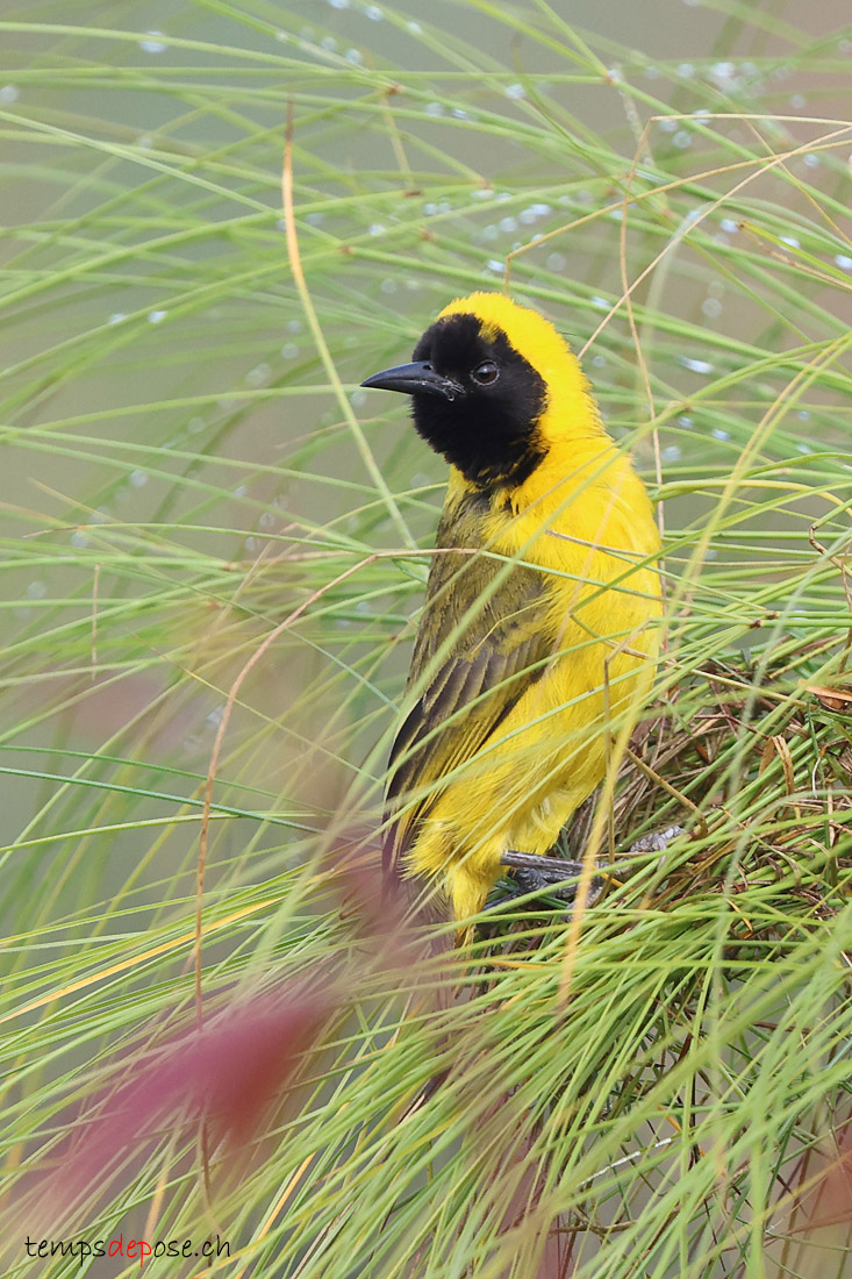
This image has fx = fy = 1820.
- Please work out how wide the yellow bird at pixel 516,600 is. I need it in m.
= 0.038
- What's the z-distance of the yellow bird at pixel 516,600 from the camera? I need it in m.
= 0.310
